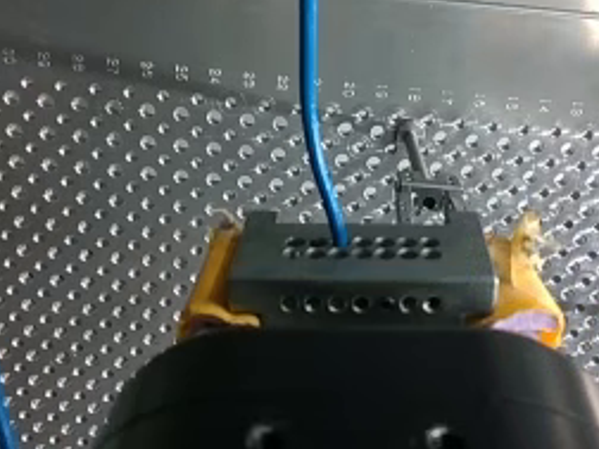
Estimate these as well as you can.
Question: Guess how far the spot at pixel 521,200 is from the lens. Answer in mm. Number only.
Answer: 448

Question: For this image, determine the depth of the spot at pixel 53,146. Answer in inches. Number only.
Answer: 17.8

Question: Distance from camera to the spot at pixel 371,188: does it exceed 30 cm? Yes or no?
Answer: yes

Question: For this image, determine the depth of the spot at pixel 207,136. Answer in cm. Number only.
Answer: 44.5

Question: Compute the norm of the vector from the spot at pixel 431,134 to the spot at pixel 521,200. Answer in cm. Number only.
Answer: 7.5

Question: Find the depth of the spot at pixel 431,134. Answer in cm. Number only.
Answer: 43.5

